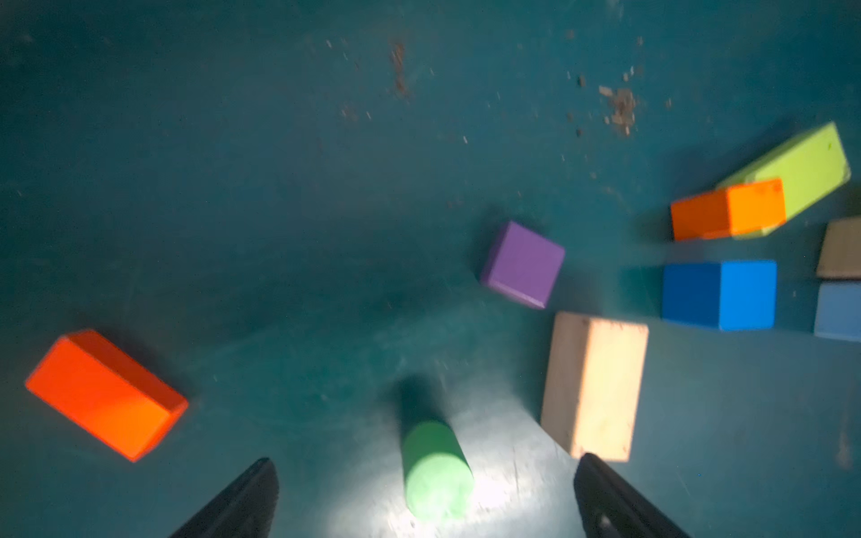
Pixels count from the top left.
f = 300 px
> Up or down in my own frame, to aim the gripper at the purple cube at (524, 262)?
Up.
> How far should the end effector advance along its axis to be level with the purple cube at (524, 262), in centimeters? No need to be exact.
7 cm.
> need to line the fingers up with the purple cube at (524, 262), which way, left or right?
Right.
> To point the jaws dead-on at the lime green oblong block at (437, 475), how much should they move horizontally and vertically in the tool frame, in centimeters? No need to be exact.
1 cm to the right, then 3 cm down.
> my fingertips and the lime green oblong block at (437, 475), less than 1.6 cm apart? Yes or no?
No.
